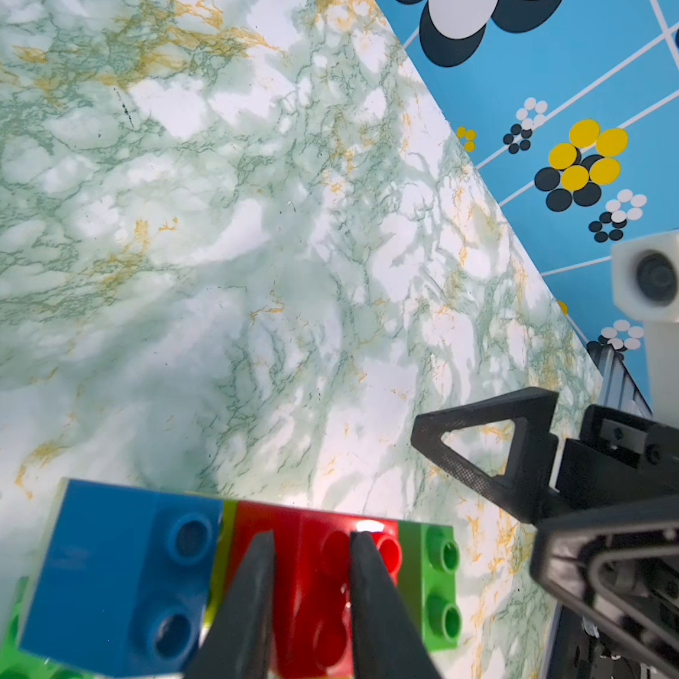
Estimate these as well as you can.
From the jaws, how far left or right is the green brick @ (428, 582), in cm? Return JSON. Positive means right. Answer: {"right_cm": 4}
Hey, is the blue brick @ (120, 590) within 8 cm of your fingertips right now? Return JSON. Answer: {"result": true}
